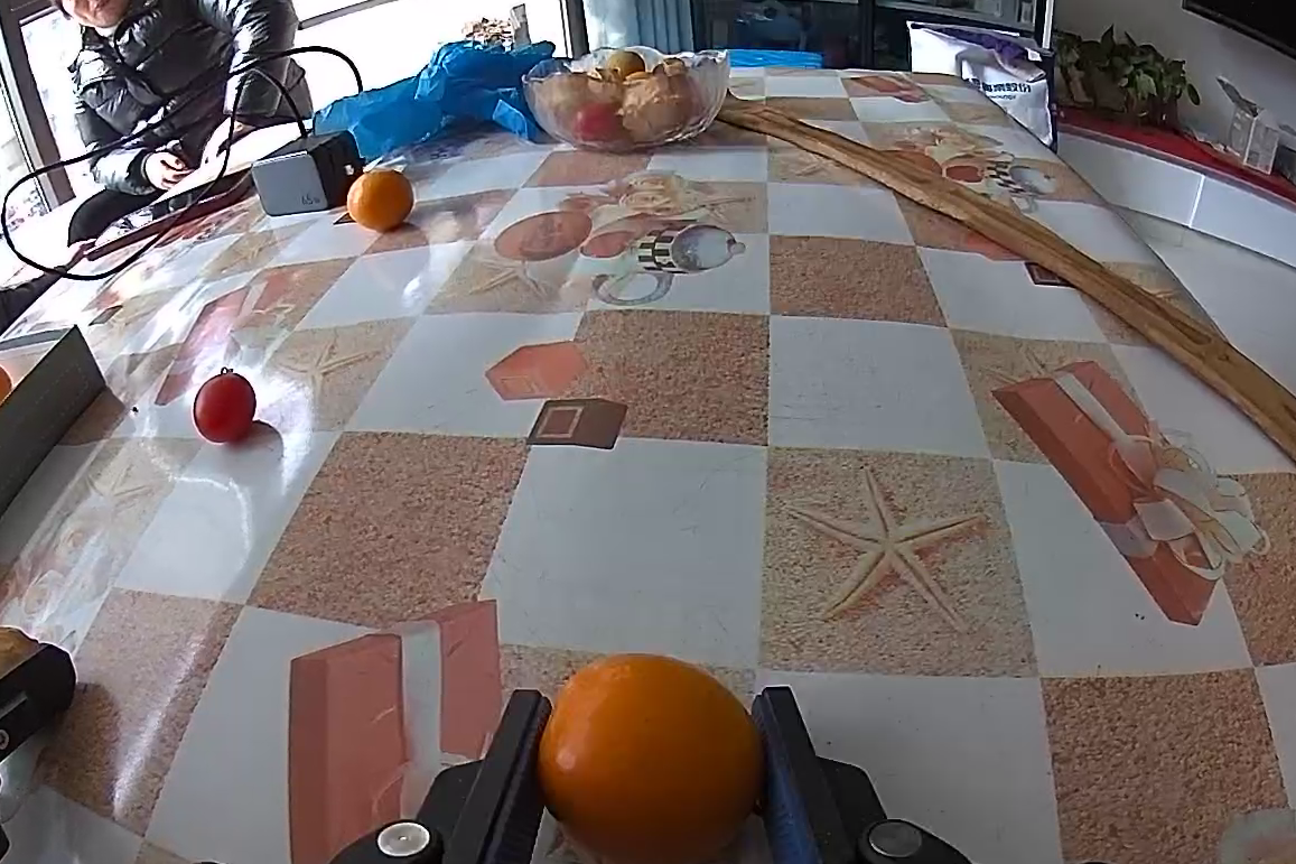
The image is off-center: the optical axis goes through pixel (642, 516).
What is the position of the long wooden strip in centimetres, measured from the camera along the axes x right, y down, z forward?
=> (19.6, -4.9, 16.4)
